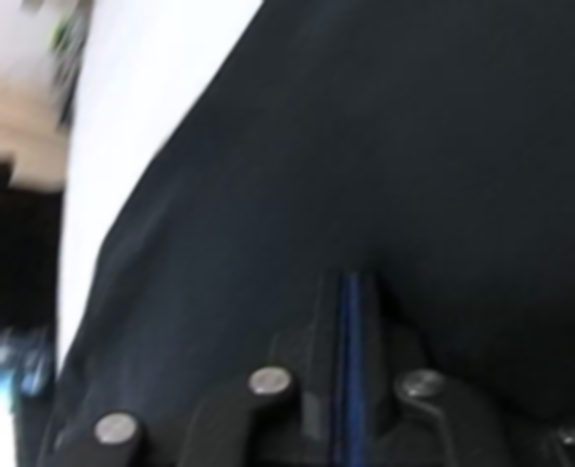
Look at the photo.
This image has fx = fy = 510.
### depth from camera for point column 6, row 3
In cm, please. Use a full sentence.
From the viewpoint of this photo, point column 6, row 3 is 187.1 cm away.

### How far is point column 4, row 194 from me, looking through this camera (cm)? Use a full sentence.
Point column 4, row 194 sits 143.8 cm from the camera.

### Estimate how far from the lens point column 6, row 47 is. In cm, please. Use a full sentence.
The range from the camera to point column 6, row 47 is 200.7 cm.

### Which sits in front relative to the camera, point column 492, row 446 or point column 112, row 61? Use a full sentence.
In the depth comparison of point column 492, row 446 and point column 112, row 61, the closer one is point column 492, row 446.

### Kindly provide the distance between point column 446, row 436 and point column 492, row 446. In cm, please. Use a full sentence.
The vector from point column 446, row 436 to point column 492, row 446 has a length of 0.7 cm.

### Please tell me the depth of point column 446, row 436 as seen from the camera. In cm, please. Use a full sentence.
The distance from the camera to point column 446, row 436 is 7.0 cm.

